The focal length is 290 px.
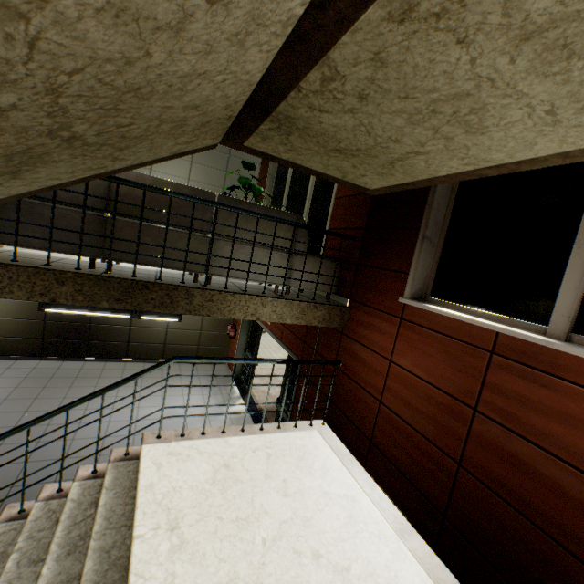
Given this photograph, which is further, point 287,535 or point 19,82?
point 287,535

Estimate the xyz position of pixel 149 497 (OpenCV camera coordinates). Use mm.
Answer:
(-1251, 1803, 2559)

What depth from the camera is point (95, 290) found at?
9.26 ft

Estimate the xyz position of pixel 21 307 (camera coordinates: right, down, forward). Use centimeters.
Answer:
(-694, 41, 749)

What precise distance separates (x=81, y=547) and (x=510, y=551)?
130 inches

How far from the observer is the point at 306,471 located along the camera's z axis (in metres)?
3.25

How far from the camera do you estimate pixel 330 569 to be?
2258 millimetres

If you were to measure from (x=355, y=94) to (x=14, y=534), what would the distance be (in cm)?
461

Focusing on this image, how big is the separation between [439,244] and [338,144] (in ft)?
4.99

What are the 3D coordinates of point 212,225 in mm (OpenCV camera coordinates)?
(-970, -804, 3549)

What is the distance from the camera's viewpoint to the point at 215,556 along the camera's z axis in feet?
7.20

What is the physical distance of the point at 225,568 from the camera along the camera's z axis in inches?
83.4

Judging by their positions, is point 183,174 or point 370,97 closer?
point 370,97

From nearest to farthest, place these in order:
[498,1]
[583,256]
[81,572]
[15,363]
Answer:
[498,1]
[583,256]
[81,572]
[15,363]

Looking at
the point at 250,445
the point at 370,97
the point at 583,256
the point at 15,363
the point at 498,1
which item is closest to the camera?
the point at 498,1

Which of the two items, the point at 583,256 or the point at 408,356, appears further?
the point at 408,356

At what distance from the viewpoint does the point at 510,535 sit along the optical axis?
2.08 m

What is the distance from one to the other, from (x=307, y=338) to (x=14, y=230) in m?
3.98

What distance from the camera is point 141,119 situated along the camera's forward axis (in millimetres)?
1690

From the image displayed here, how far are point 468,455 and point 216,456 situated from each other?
8.06ft

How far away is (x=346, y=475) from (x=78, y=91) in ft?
12.7

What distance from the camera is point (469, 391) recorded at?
8.10 feet

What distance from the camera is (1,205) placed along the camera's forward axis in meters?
2.70
